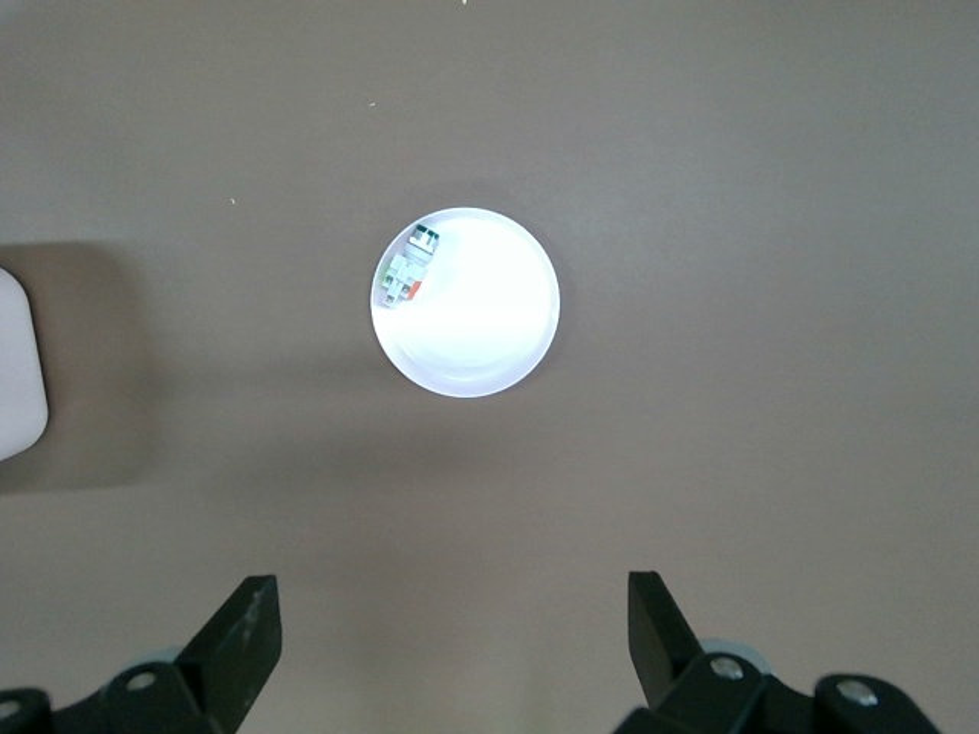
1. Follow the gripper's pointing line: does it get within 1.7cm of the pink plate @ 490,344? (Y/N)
N
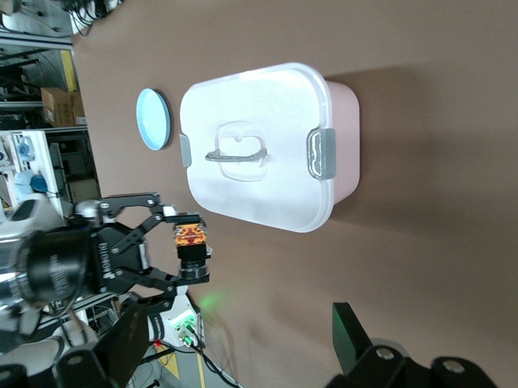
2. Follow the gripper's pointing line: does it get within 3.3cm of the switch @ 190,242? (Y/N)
N
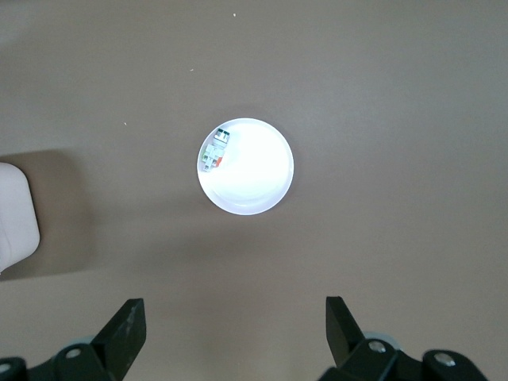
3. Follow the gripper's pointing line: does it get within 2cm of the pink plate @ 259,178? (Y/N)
N
